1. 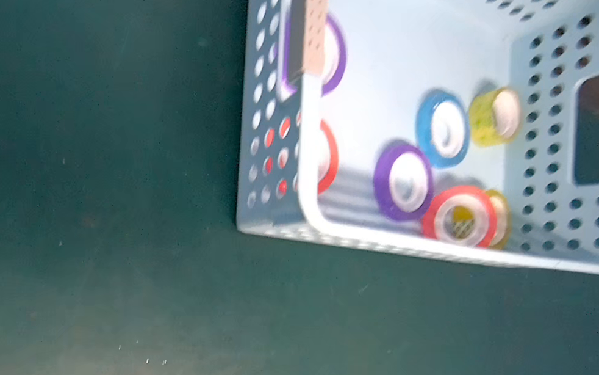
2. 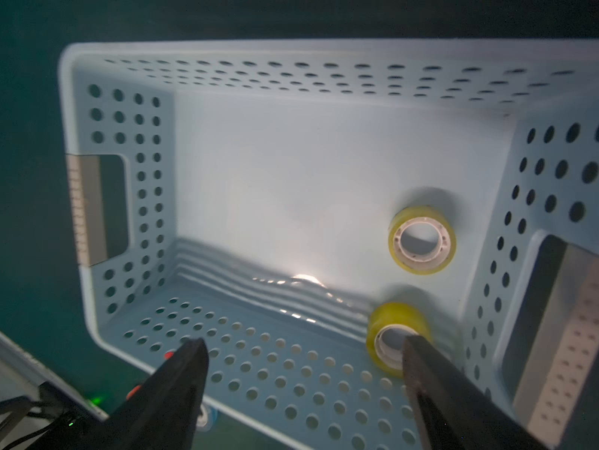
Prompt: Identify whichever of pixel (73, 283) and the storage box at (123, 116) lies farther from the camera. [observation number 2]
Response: Pixel (73, 283)

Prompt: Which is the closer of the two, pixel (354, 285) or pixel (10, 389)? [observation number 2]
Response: Pixel (354, 285)

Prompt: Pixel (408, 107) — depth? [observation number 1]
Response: Roughly 35.8 cm

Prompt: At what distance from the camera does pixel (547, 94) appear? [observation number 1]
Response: Roughly 40.8 cm

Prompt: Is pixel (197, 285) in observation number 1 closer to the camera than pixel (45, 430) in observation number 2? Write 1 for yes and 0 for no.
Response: 1

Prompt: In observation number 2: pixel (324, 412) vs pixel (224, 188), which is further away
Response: Pixel (224, 188)

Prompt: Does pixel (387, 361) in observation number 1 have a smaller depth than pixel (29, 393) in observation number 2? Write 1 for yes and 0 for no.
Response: 1

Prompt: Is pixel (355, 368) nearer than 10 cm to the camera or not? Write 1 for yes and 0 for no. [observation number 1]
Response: 0

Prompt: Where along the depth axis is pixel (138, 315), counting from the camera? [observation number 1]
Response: Roughly 21.2 cm

